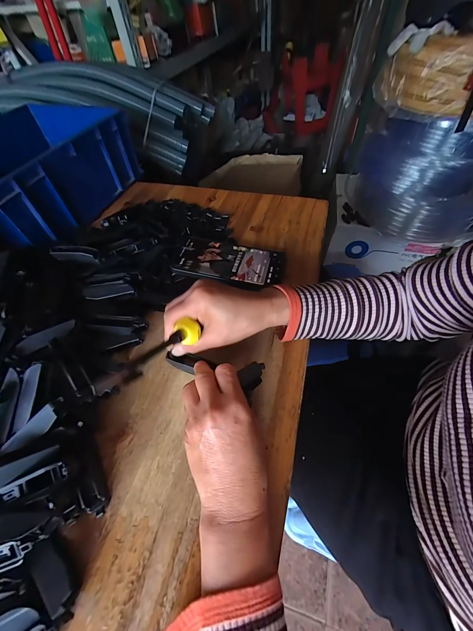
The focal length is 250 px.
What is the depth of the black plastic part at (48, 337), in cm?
28.8
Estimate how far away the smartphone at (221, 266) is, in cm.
38.6
